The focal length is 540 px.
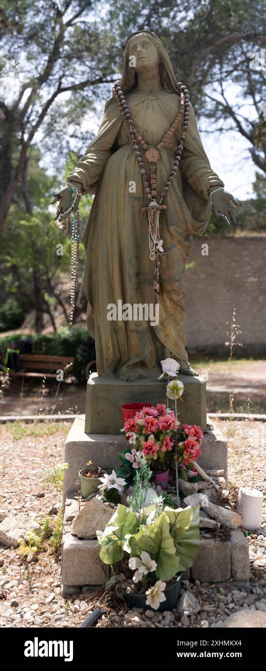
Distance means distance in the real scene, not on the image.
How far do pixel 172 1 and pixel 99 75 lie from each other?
168 centimetres

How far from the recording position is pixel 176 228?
10.5 ft

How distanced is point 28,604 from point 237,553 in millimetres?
976

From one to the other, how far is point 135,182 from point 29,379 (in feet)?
26.4

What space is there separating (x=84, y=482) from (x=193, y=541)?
31.2 inches

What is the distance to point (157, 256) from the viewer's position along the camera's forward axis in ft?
10.6

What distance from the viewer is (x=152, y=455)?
8.66ft

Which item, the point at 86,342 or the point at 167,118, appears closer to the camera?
the point at 167,118

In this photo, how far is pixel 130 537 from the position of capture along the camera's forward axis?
2.22m

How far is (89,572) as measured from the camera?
2.46 m

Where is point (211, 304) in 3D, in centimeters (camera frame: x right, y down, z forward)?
(216, -86, 1486)

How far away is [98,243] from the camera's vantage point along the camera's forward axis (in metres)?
3.31

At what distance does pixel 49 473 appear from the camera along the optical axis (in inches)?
159

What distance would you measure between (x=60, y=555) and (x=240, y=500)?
3.33 ft

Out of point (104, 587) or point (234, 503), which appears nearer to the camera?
point (104, 587)

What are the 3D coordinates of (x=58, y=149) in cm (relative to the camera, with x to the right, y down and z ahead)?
(-175, -437, 1270)

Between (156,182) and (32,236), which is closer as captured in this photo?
(156,182)

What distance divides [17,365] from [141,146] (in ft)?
25.6

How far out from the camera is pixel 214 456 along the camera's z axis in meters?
3.12

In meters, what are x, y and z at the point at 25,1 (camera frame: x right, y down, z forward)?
(-1.72, -5.35, 8.64)

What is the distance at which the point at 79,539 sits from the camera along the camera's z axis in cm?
250
